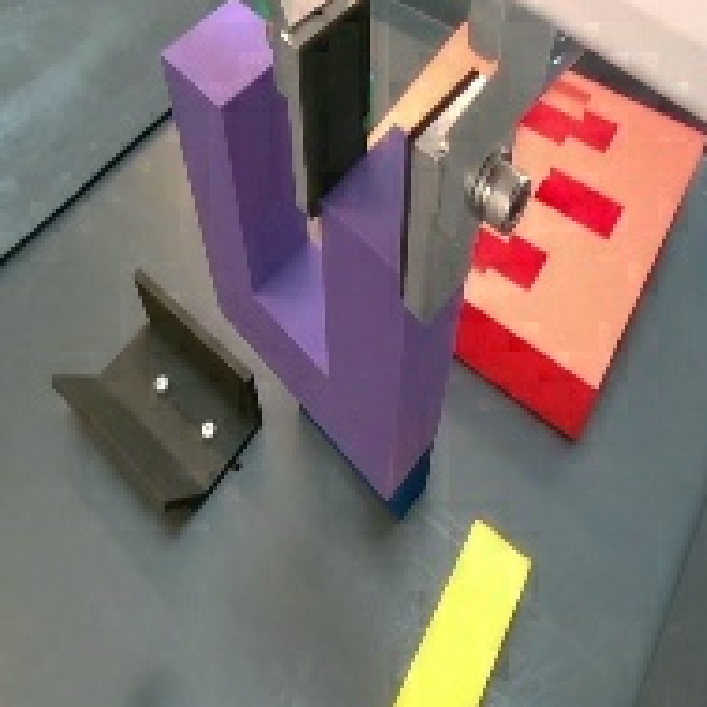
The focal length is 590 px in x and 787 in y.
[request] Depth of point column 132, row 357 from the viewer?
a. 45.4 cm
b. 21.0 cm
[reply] a.
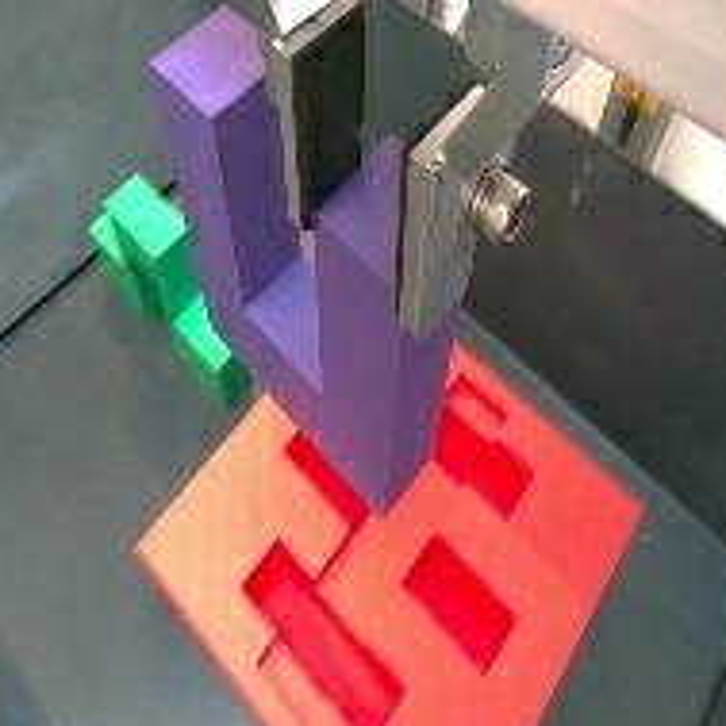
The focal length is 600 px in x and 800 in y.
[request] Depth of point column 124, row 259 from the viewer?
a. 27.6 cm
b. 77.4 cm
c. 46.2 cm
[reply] c.
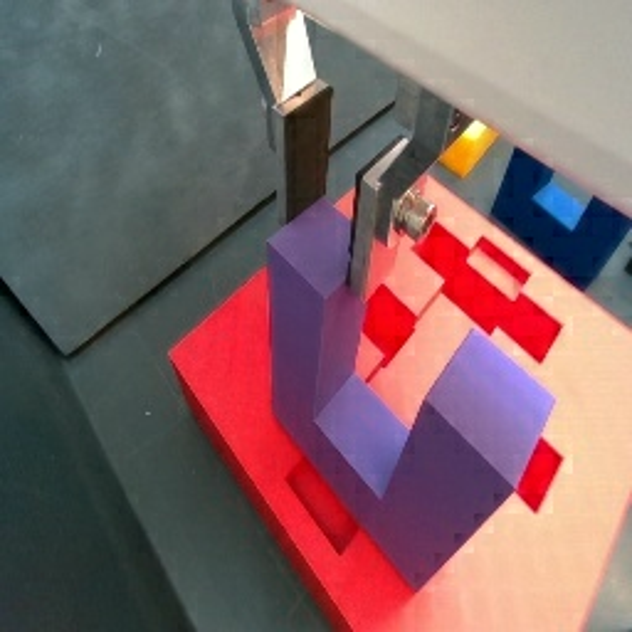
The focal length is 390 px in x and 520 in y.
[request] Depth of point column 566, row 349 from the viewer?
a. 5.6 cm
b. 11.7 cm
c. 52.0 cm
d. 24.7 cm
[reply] d.
